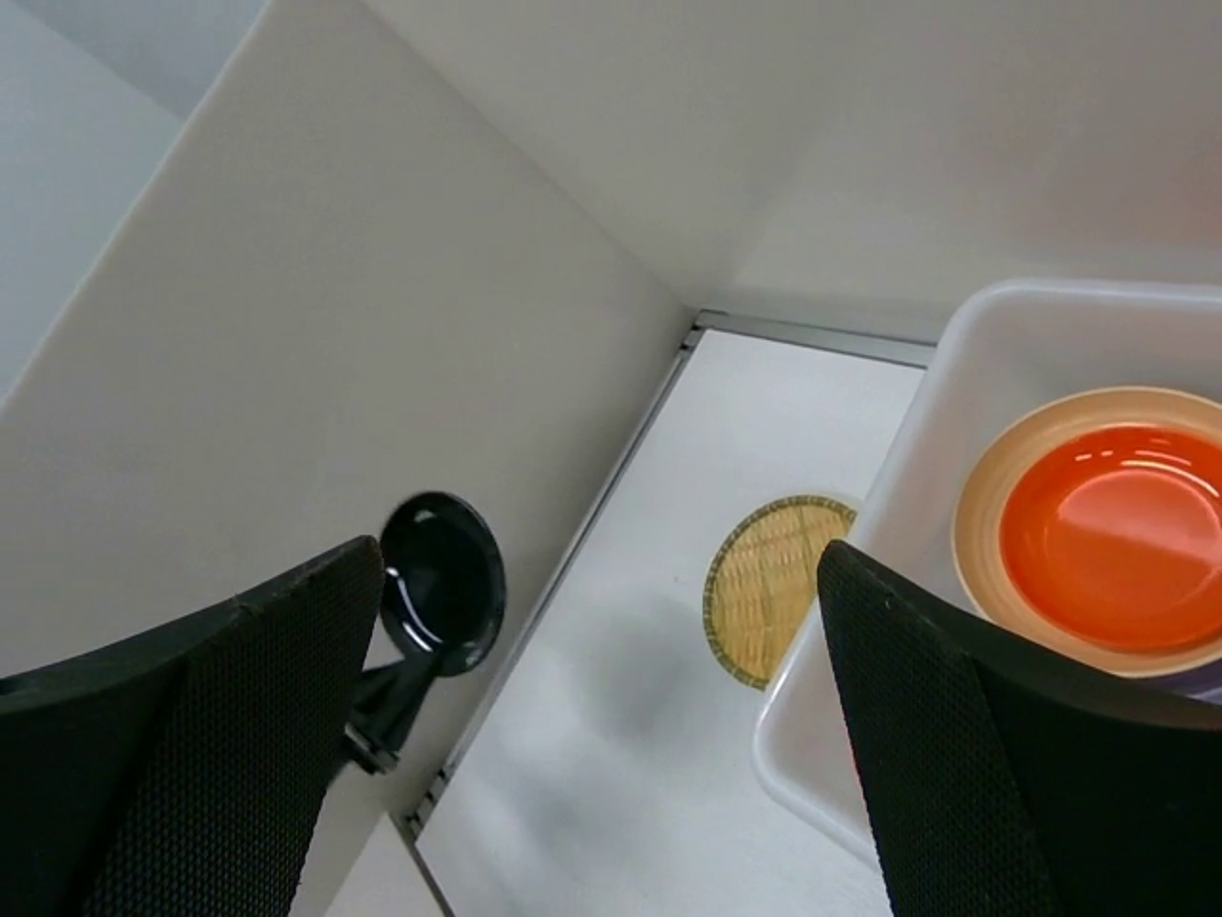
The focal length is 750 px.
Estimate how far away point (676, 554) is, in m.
0.787
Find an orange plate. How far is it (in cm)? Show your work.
Position in the image: (1114, 520)
Opposite edges: (1111, 428), (1111, 644)
Span in the image = 644 - 428 = 216 px
Real span ≈ 14.7 cm
Depth = focal length · real span / span in the image = 750 · 14.7 / 216 = 51.0 cm
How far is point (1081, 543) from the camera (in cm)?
51.0
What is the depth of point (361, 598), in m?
0.137
